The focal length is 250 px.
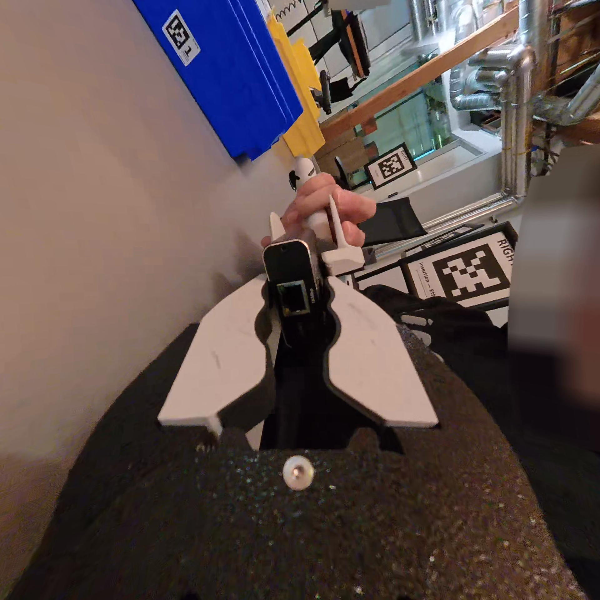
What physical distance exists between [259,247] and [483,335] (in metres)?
0.360

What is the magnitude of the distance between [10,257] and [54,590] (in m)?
0.169

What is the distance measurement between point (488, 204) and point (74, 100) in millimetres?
4672

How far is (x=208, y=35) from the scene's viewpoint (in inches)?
11.88

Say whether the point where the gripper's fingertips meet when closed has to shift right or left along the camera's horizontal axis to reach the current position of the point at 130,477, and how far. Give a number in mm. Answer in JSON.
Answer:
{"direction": "left", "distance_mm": 34}

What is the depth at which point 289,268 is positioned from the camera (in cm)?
11.3

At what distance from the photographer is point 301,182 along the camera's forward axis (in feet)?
1.030

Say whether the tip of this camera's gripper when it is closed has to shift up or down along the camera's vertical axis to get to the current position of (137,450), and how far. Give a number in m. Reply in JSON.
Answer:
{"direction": "down", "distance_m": 0.044}

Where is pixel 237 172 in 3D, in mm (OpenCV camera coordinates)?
(-98, -200, 396)

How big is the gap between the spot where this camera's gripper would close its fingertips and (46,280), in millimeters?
147

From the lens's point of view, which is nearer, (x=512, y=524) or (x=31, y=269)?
(x=512, y=524)

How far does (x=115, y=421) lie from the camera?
0.061 m

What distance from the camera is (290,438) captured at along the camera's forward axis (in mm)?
308

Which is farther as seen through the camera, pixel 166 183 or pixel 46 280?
pixel 166 183

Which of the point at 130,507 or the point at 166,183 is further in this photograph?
the point at 166,183

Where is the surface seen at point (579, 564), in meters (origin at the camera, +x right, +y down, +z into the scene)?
(0.237, 0.224, 0.213)

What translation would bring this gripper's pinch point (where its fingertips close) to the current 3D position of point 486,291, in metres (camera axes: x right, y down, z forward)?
(0.514, -0.012, 0.550)

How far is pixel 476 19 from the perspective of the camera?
10.877 ft

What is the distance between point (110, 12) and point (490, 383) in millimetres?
594

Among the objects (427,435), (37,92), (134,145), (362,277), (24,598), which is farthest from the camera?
(362,277)

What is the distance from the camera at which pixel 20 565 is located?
4.24 inches

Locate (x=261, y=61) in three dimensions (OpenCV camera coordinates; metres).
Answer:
(-0.070, -0.434, 0.458)

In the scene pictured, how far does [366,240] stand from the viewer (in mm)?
1395

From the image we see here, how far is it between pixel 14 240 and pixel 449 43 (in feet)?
19.115

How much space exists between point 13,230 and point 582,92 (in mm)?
3680

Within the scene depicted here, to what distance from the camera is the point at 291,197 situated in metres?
0.597

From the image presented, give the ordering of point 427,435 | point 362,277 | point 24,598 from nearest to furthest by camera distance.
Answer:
point 24,598, point 427,435, point 362,277
